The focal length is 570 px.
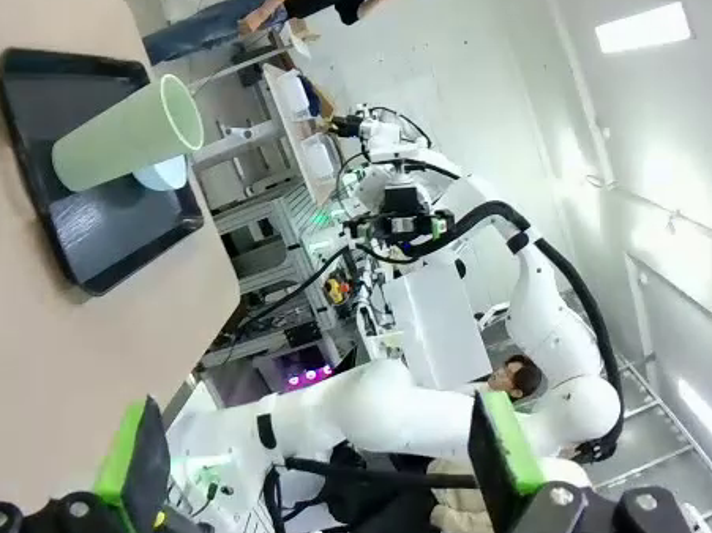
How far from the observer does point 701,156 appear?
246.5 cm

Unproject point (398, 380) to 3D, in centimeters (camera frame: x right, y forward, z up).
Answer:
(6.3, 84.3, -17.1)

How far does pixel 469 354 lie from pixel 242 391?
126.0 cm

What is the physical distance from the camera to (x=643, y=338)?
4.009 metres

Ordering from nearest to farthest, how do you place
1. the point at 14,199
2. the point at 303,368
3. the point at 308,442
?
the point at 14,199 → the point at 308,442 → the point at 303,368

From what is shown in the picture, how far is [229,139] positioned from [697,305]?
8.993ft

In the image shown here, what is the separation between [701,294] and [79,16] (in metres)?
3.184

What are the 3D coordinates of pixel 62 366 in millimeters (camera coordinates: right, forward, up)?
(-285, 502, -100)

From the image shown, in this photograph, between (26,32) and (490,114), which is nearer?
(26,32)

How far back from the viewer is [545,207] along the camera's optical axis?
213.68 inches

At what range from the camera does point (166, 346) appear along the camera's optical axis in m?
0.718

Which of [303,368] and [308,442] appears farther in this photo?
[303,368]

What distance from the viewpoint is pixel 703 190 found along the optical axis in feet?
8.328

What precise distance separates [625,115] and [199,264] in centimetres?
316.7

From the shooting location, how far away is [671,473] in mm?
3021

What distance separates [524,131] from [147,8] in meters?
3.562

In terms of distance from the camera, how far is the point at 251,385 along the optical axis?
10.105ft

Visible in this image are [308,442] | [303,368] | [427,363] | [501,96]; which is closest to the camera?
[308,442]

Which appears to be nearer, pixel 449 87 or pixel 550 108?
pixel 550 108

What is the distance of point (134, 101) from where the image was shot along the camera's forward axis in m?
0.545

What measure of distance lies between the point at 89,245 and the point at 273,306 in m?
1.898

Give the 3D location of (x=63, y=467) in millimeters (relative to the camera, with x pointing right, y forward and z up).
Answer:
(-265, 453, -185)

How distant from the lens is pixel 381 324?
99.83 inches
